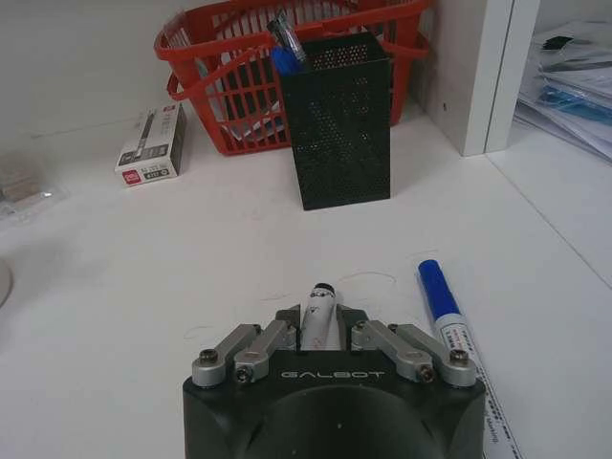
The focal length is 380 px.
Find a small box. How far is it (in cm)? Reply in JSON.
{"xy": [149, 158], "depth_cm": 36.9}
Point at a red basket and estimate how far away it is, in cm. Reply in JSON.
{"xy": [215, 45], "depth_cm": 30.0}
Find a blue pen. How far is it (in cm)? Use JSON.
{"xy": [500, 445], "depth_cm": 15.5}
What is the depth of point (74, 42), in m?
0.448
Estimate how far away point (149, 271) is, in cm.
28.1
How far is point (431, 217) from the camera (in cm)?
28.0
